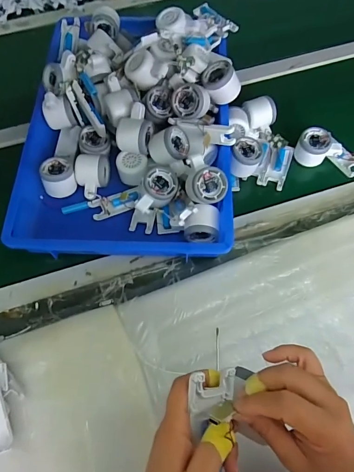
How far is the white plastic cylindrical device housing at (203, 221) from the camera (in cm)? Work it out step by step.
Edges: (201, 204), (201, 242)
Physical span ~ 6.4 cm
Span in pixels = 242 - 204 = 38 px
Focal length ~ 350 px
Depth = focal length * physical span / span in pixels = 350 * 6.4 / 38 = 58.9 cm
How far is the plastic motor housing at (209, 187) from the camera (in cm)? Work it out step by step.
Edges: (185, 185), (228, 185)
Physical span ~ 7.1 cm
Span in pixels = 228 - 185 = 43 px
Depth = focal length * physical span / span in pixels = 350 * 7.1 / 43 = 57.8 cm
